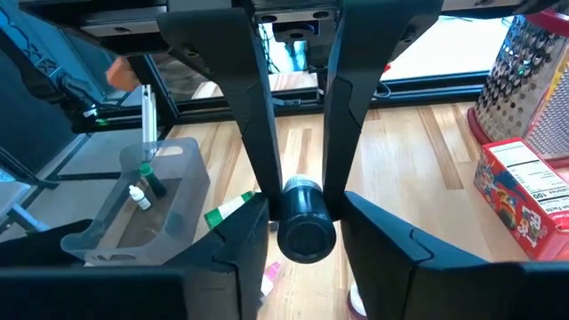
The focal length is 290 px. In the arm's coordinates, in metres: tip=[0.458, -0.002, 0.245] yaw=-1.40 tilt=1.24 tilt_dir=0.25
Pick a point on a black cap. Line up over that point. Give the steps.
Black cap: at (306, 233)
Where the gripper would land: (310, 206)
Offset right in the picture ~ -0.001 m
Offset up in the picture ~ -0.016 m
Picture right, in the arm's axes = (cos(yaw), sin(yaw)) = (cos(-1.40), sin(-1.40)) = (0.170, -0.985)
Picture up, in the arm's axes = (-sin(yaw), cos(yaw)) = (0.985, 0.170)
Move = offset right * picture right + offset up * picture up = -0.001 * (0.170, -0.985) + (-0.016) * (0.985, 0.170) = (-0.016, -0.002) m
New position = tip + move = (0.458, -0.002) + (-0.016, -0.002) = (0.442, -0.004) m
Length of the move = sqrt((-0.016)**2 + (-0.002)**2) = 0.016 m
Lined up before moving (within 0.02 m)? 0.016 < 0.02, so yes
